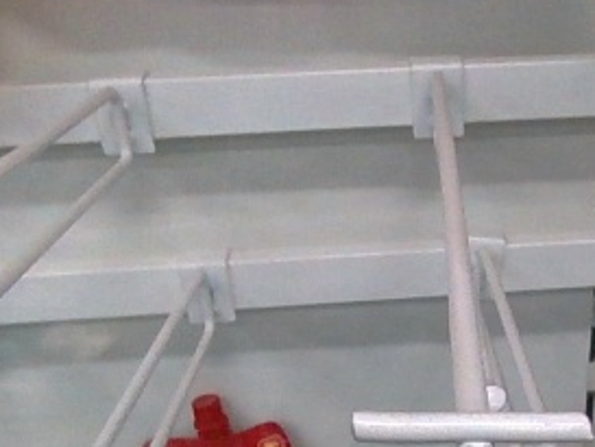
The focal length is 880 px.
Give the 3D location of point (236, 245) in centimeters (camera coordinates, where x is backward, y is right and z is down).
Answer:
(-50.4, -3.2, 1.3)

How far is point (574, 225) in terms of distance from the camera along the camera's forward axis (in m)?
0.498

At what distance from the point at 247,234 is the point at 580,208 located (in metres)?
0.189

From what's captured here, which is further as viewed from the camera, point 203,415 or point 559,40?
point 203,415

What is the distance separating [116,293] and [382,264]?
141 millimetres

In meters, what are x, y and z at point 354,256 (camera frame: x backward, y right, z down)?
(-0.480, 0.031, 0.018)

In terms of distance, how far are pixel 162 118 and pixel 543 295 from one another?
0.236 meters

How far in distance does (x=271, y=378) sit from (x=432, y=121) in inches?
7.64

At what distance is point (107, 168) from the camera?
49.1 centimetres

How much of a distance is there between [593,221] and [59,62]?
29.4 centimetres

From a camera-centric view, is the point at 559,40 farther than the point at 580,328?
No

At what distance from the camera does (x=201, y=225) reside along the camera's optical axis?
1.647 feet

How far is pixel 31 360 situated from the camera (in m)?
0.543

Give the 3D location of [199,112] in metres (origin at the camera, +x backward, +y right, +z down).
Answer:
(-0.454, -0.045, -0.053)

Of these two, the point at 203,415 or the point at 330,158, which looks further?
the point at 203,415

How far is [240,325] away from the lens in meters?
0.527

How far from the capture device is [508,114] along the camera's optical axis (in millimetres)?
444

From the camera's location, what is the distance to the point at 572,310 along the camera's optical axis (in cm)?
52.1

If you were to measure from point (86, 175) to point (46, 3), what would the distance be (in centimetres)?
8.6

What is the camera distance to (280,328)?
1.729 ft

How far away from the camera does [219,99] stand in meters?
0.451
